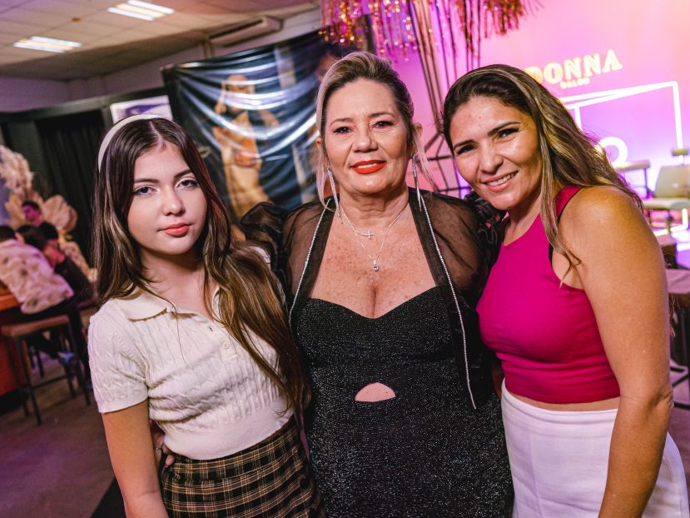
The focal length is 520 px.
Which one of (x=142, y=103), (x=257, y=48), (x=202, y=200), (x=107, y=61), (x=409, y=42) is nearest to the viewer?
(x=202, y=200)

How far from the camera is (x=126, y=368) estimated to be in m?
1.15

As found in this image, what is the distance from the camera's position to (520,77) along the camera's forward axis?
1.19m

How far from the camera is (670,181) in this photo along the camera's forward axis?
7756 mm

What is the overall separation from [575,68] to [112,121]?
7491 mm

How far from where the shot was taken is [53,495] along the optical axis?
3.33 metres

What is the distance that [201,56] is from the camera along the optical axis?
9963mm

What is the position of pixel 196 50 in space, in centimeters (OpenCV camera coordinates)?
(-285, -401, 996)

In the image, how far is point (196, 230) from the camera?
1.26 meters

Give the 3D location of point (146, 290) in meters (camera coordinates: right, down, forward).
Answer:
(-0.48, 0.08, 1.25)

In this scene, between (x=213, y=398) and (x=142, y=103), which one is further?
(x=142, y=103)

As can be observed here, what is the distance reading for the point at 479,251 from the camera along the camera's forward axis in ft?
4.76

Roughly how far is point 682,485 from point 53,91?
1252 centimetres

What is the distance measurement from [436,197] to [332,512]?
943mm

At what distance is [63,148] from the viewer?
1006 cm

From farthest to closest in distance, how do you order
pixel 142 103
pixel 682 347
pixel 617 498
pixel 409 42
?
pixel 142 103 > pixel 409 42 > pixel 682 347 > pixel 617 498

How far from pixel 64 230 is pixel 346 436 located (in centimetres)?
964

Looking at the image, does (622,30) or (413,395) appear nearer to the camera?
(413,395)

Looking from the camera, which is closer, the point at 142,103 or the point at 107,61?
the point at 142,103

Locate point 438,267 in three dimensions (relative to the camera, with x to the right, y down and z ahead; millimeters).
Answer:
(254, 24, 1412)

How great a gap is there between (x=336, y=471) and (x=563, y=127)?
1.03 m

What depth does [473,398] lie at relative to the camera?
1368 millimetres

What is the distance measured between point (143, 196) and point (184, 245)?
0.14m
